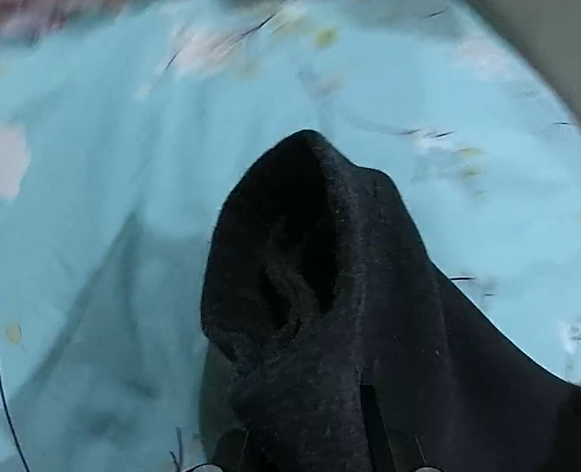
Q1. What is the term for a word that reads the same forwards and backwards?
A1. A palindrome.

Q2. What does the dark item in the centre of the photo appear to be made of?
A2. It appears to be made of soft fabric.

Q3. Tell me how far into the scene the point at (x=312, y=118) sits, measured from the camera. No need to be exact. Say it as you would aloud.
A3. Twenty-nine centimetres.

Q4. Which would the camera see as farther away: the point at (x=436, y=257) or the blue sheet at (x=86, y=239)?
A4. The point at (x=436, y=257).

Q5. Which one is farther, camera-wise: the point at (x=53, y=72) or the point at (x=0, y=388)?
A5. The point at (x=53, y=72).

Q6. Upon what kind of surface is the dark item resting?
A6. It is resting on a light blue fabric with a faint floral pattern.

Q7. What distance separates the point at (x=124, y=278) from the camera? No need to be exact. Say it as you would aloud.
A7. Twenty centimetres.

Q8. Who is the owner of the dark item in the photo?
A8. The photo does not show who owns it, so I cannot tell.

